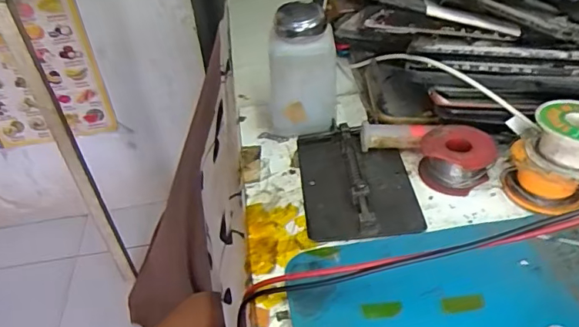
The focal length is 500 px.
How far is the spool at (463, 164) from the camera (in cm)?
37.6
